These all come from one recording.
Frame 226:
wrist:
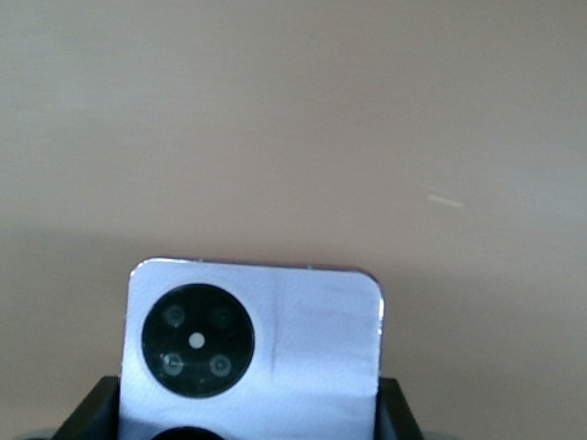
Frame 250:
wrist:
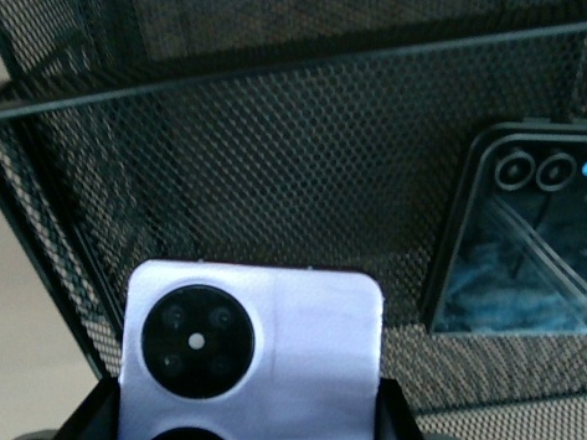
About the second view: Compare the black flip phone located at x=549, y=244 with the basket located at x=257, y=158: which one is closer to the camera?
black flip phone
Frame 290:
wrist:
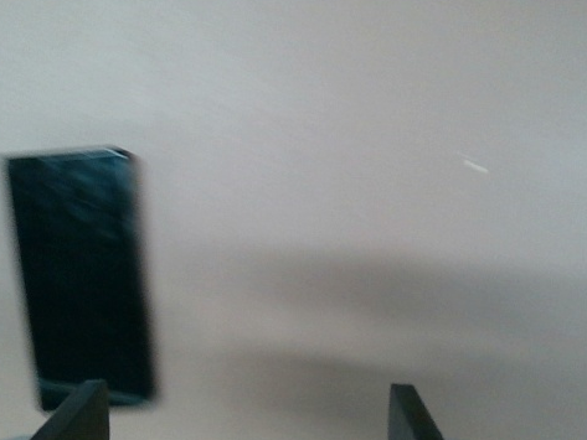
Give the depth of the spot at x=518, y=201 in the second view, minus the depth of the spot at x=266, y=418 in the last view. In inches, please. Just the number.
-5.0
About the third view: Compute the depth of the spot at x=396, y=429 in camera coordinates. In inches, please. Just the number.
5.5
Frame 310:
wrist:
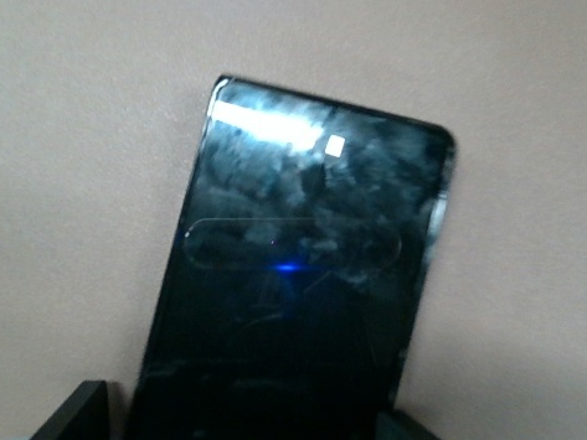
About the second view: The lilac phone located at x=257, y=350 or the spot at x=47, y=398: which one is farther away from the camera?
spot at x=47, y=398
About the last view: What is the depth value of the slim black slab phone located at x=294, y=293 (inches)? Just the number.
5.3
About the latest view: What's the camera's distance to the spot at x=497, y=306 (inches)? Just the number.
5.7
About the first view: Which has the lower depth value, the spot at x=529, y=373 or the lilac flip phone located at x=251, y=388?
lilac flip phone located at x=251, y=388
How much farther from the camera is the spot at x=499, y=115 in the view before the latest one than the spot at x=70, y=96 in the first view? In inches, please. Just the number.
1.8
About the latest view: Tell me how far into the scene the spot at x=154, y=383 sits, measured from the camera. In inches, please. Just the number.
5.3
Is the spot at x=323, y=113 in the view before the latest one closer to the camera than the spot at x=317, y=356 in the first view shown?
Nope
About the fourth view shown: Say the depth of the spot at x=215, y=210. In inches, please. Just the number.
5.3
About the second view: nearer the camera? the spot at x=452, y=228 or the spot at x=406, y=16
spot at x=452, y=228
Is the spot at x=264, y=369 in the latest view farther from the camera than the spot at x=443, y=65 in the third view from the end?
Nope
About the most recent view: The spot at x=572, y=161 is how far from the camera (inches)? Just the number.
5.8
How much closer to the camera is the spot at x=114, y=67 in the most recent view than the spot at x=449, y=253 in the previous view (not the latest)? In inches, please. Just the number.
4.9
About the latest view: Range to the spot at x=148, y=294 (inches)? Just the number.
5.9
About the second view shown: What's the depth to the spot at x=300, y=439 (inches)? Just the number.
5.5
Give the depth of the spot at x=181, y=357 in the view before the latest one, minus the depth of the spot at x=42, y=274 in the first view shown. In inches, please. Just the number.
2.2
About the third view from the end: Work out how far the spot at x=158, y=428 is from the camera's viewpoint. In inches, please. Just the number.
5.5
